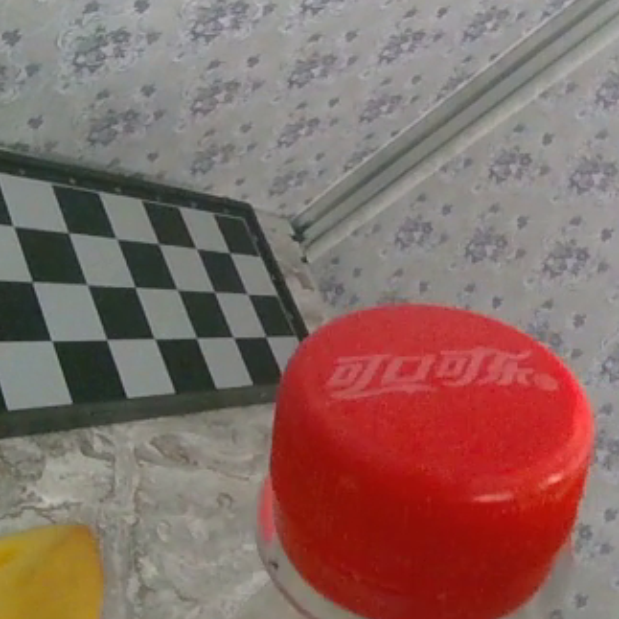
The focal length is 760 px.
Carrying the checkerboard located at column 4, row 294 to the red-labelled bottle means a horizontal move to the right in the frame.
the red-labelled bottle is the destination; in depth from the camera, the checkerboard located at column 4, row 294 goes closer
